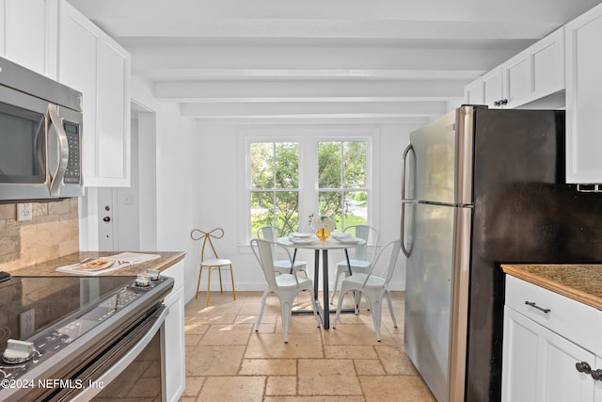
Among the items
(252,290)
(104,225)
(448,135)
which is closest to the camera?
(448,135)

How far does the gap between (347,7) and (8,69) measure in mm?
1568

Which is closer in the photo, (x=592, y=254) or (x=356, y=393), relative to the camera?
(x=592, y=254)

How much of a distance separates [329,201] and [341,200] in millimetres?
172

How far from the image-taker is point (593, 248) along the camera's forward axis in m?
1.88

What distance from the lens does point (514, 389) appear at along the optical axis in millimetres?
1709

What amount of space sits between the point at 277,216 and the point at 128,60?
9.62 ft

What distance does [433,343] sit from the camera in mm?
2174

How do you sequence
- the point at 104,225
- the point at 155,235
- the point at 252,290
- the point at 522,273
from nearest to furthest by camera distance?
the point at 522,273 < the point at 155,235 < the point at 104,225 < the point at 252,290

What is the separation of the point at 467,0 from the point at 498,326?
182cm

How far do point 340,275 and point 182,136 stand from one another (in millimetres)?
2617

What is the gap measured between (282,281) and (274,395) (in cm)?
114

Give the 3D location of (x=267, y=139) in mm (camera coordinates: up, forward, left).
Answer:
(836, 4711, 456)

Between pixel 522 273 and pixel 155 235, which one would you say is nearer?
pixel 522 273

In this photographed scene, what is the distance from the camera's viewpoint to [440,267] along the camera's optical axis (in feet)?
6.77

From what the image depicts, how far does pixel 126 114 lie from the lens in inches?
84.4

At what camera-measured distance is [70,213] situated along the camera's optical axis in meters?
2.05

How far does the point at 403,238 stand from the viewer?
261 centimetres

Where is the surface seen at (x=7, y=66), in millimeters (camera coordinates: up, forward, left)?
(457, 1170, 998)

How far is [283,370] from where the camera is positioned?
2.56 m

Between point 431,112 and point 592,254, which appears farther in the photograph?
point 431,112

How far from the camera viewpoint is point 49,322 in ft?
3.26

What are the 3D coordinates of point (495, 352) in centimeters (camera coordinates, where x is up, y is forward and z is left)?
(-83, 190, -107)
